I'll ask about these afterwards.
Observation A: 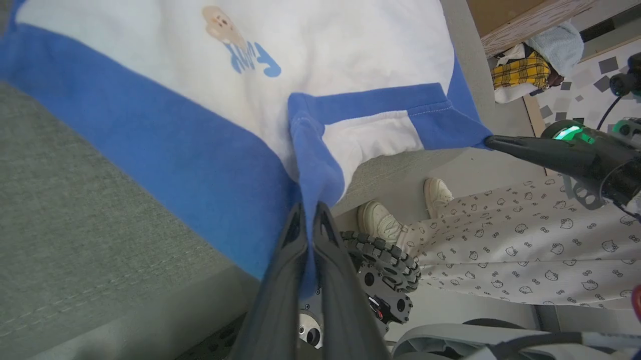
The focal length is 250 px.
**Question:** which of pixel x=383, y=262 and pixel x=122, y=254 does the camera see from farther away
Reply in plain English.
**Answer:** I'd go with pixel x=383, y=262.

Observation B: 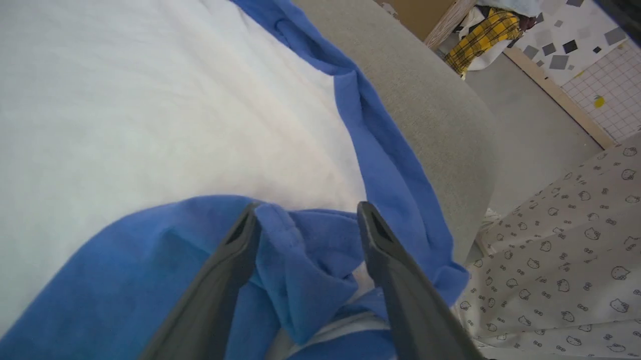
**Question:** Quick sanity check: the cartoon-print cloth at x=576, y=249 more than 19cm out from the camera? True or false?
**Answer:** True

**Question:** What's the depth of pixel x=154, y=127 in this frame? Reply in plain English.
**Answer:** I'd say 13.6cm.

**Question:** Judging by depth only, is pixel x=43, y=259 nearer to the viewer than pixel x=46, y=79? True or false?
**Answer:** True

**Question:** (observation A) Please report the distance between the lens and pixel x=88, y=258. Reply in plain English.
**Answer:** It's 12.2cm away.

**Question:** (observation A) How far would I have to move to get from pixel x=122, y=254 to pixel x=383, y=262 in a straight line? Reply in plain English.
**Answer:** Roughly 44.0cm in a straight line.

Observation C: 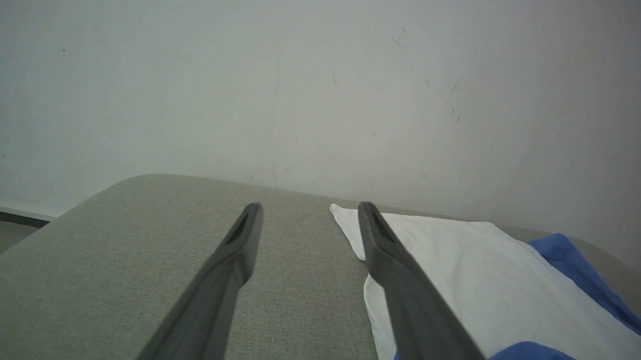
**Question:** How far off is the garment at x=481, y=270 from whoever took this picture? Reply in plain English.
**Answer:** Somewhere near 35.7cm.

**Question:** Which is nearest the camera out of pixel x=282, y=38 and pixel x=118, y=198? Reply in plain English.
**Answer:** Pixel x=118, y=198, by the look of it.

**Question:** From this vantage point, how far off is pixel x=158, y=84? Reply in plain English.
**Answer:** That's 56.3cm.

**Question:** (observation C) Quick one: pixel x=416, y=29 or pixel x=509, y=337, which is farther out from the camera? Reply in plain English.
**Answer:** Pixel x=416, y=29 lies farther out.

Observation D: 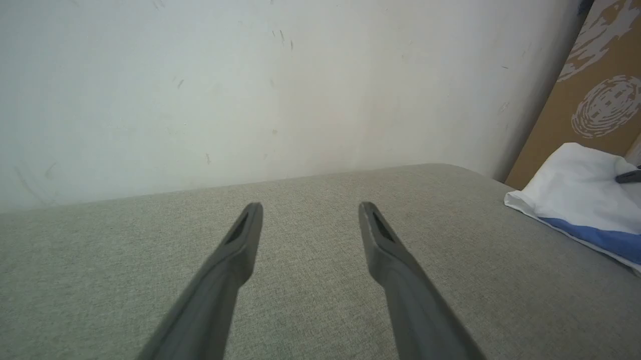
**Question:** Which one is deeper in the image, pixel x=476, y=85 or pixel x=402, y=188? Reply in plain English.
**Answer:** Pixel x=476, y=85, it's more distant.

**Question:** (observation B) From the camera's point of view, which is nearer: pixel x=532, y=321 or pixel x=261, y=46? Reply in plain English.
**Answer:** Going with pixel x=261, y=46.

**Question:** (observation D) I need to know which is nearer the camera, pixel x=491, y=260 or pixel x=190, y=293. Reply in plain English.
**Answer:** That would be pixel x=190, y=293.

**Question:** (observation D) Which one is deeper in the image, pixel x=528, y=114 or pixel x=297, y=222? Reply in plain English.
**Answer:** That would be pixel x=528, y=114.

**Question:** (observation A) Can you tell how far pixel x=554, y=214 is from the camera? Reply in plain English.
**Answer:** Its depth is about 39.4cm.

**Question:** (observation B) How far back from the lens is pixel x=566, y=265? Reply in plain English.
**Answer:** 34.1cm, roughly.

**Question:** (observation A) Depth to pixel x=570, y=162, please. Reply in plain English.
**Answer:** 19.1cm from the camera.

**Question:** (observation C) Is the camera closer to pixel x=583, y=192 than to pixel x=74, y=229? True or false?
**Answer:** False

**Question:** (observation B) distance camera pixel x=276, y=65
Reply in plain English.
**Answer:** 19.5cm, roughly.

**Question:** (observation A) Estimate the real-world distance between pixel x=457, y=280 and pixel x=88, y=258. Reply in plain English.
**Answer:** My estimate is 58.9cm.

